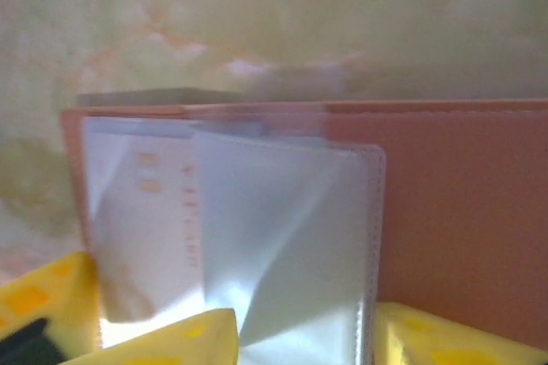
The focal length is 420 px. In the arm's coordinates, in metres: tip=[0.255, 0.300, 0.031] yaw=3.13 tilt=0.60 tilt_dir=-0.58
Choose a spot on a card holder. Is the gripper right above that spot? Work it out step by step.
Card holder: at (485, 215)
Spot straight below the gripper: (325, 305)
Error right in the image ~ 0.035 m
Error up in the image ~ 0.025 m
Image right, in the arm's axes = (cos(yaw), sin(yaw)) = (cos(3.13), sin(3.13)) = (-1.000, 0.012)
Image up, in the arm's axes = (-sin(yaw), cos(yaw)) = (-0.012, -1.000)
Move = error right * image right + error up * image up = 0.035 * (-1.000, 0.012) + 0.025 * (-0.012, -1.000) = (-0.035, -0.025) m
Goal = tip + move = (0.255, 0.300) + (-0.035, -0.025) = (0.220, 0.275) m
Length of the move = sqrt((-0.035)**2 + (-0.025)**2) = 0.043 m
Lined up (within 0.02 m)? 0.043 >= 0.02, so no
